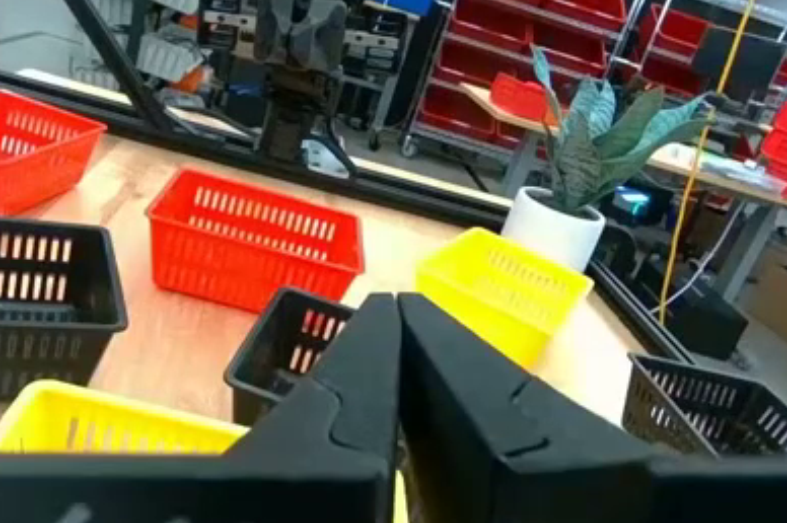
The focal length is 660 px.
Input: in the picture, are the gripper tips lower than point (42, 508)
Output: No.
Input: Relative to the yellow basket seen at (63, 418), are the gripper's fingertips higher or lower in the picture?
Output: The gripper's fingertips are higher in the picture.
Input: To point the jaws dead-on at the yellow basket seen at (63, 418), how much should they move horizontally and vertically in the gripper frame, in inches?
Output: You'd move 4.4 in left and 4.3 in down.
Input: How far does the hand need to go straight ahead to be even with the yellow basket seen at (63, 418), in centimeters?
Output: 11.2 cm along the approach axis.
